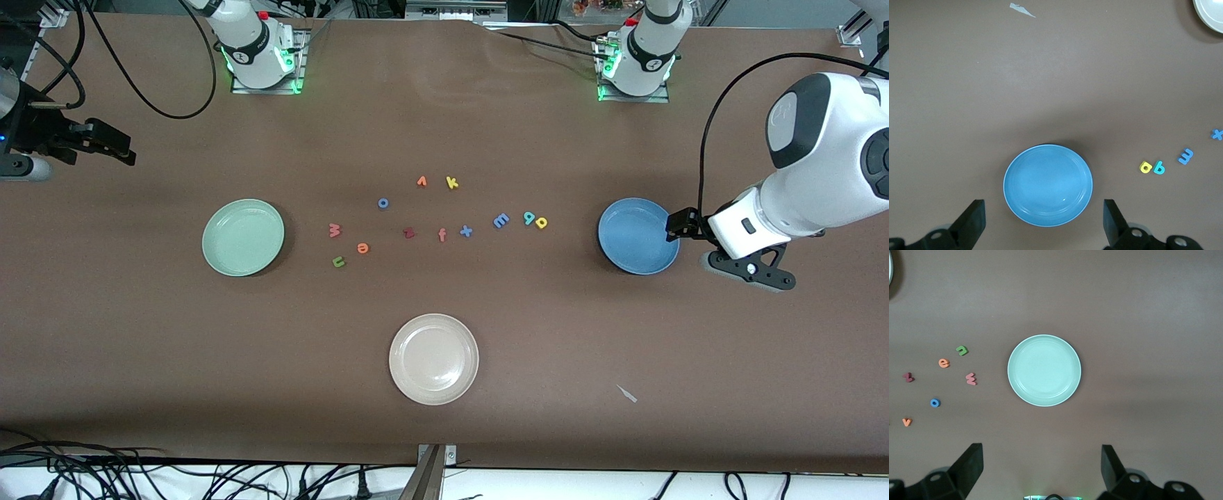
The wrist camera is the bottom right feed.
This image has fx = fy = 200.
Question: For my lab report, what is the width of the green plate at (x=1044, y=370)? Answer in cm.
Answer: 19.9 cm

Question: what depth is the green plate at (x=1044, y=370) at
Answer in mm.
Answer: 563 mm

